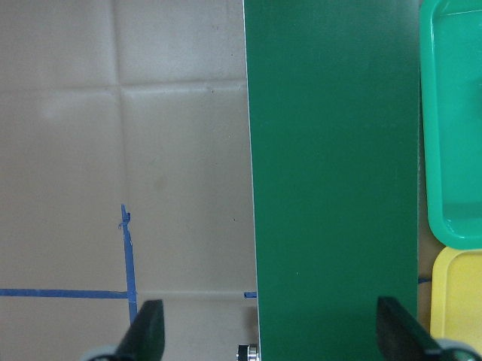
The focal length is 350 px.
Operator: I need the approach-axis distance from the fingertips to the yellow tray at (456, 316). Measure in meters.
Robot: 0.218 m
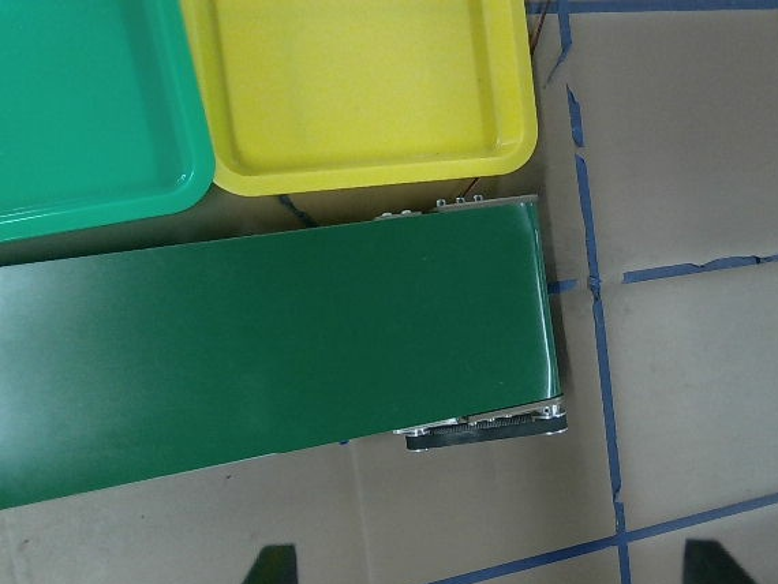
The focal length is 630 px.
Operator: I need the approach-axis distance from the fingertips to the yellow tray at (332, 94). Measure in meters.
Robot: 0.356 m
